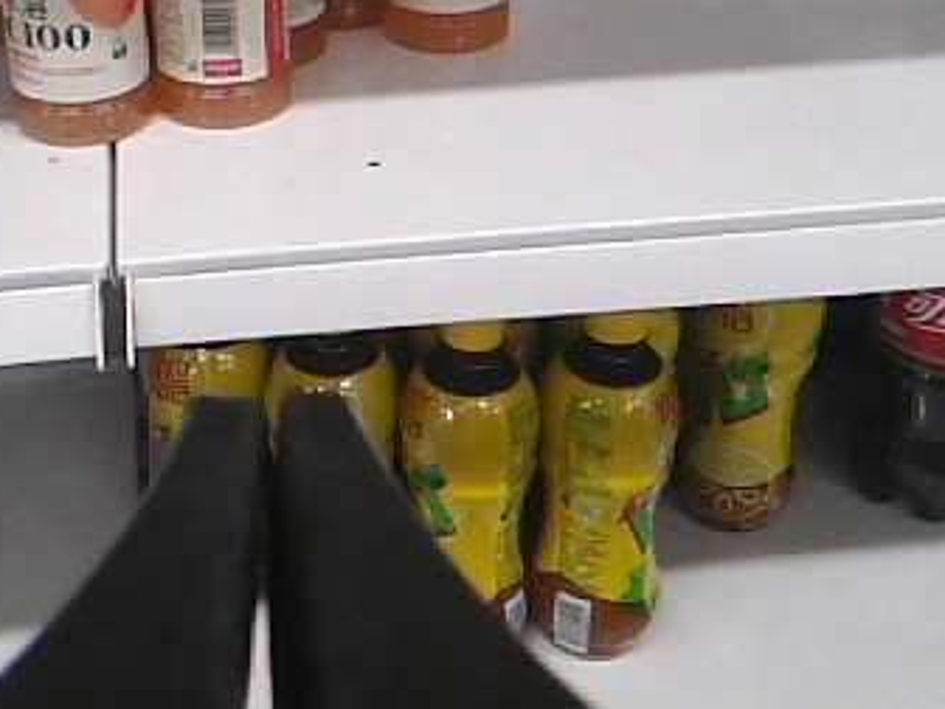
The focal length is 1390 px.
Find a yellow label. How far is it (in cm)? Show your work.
Position in the image: (606, 434)
Endpoints: (545, 474), (659, 489)
Span in the image = √((659 − 545)² + (489 − 474)²) = 115 px
Actual span ≈ 5.4 cm
Depth = focal length × actual span ÷ span in the image = 1390 × 5.4 ÷ 115 = 65.3 cm
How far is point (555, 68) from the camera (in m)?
0.68
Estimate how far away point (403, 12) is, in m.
0.71
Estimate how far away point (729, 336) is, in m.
0.74
